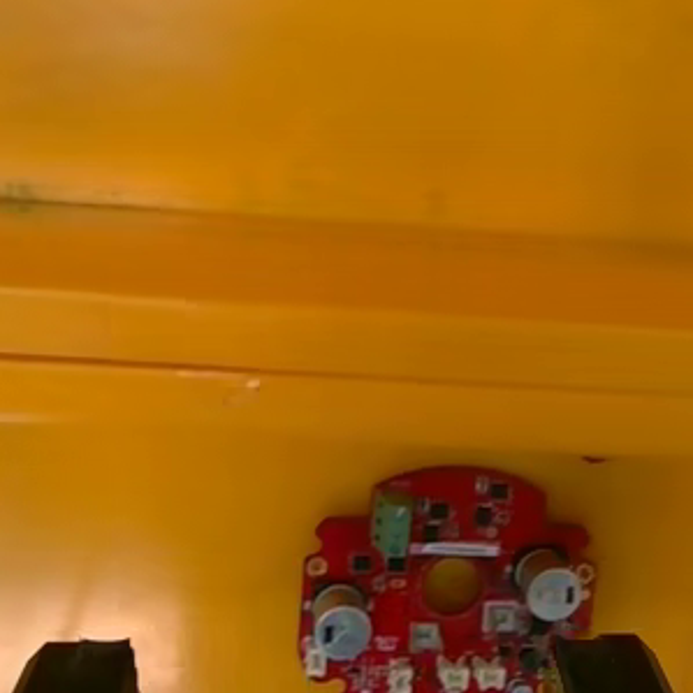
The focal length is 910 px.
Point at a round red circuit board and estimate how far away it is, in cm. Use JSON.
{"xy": [427, 617], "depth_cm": 27.7}
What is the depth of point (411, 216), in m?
0.258
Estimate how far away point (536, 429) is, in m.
0.204
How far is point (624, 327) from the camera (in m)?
0.201
